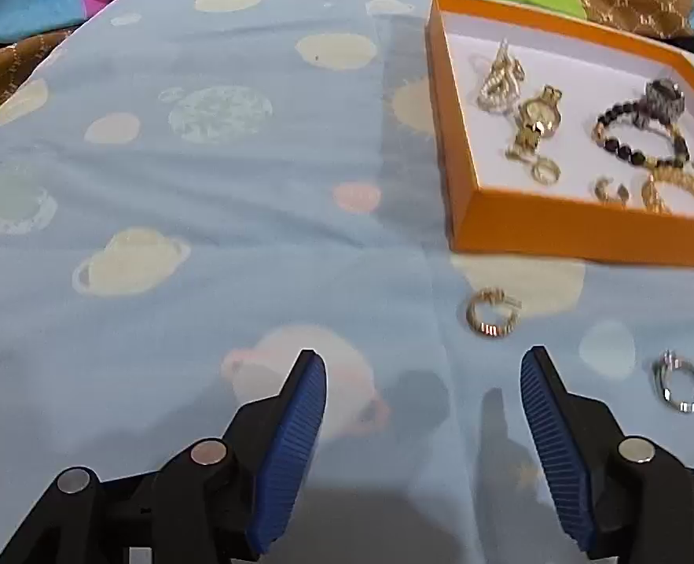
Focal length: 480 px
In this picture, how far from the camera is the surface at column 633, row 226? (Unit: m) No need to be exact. 0.16 metres
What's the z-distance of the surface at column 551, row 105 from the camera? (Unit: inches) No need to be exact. 9 inches
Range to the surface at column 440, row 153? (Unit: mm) 216 millimetres
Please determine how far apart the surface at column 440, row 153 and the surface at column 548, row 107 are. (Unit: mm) 76 millimetres
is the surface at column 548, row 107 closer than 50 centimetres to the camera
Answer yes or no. yes
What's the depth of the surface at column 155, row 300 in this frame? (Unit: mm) 160 millimetres
